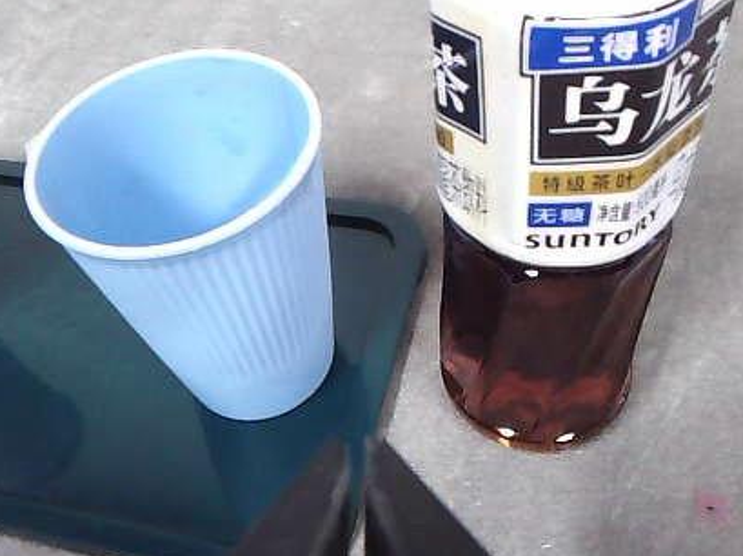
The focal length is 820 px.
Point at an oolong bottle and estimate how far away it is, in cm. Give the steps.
Position in the image: (576, 146)
Endpoints: (436, 143), (698, 143)
Size in pixels = 698 - 436 = 262 px
Real size: about 5.9 cm
Distance = focal length * real size / size in pixels = 820 * 5.9 / 262 = 18.5 cm
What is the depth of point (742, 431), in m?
0.276
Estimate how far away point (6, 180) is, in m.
0.395
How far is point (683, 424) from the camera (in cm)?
28.0
